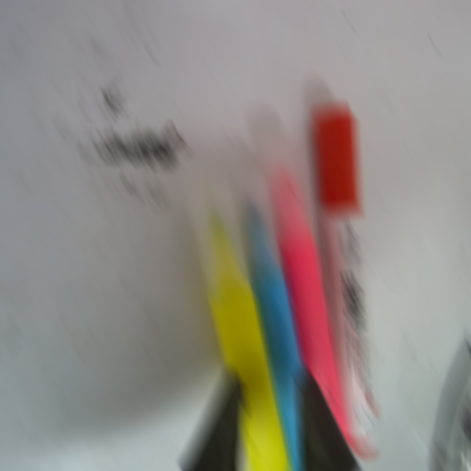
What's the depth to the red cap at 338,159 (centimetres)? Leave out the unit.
11.2
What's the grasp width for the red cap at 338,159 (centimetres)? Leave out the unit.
1.6
